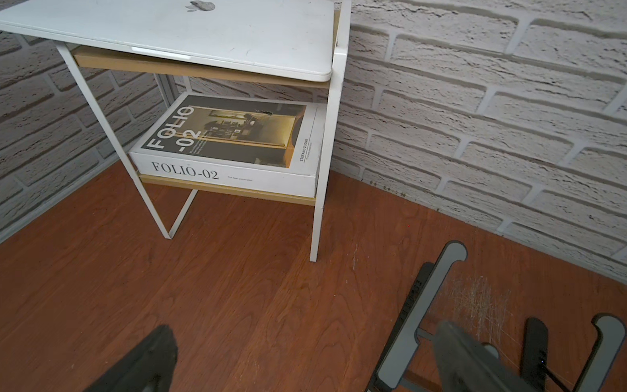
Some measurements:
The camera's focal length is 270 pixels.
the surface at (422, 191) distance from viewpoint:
61.5 cm
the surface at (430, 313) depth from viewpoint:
46.1 cm
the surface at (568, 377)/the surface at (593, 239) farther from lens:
the surface at (593, 239)
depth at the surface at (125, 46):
23.4 cm
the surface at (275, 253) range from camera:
52.2 cm
